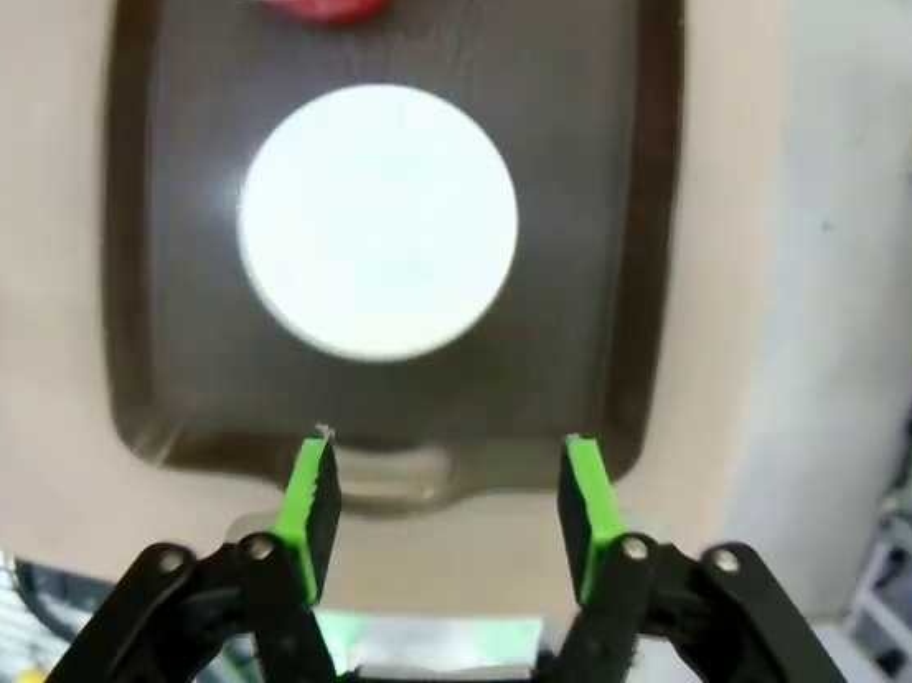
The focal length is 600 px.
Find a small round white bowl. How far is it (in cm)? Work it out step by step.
Location: (380, 208)
Edges: (280, 125), (476, 321)
Span in pixels = sqrt((476 - 280)**2 + (321 - 125)**2) = 277 px
Real span ~ 11.4 cm
Distance = focal length * real span / span in pixels = 600 * 11.4 / 277 = 24.7 cm
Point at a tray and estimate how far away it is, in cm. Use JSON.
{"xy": [535, 14], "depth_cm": 27.8}
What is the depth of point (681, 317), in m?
0.316
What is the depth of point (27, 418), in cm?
31.2
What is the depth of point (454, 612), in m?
0.353
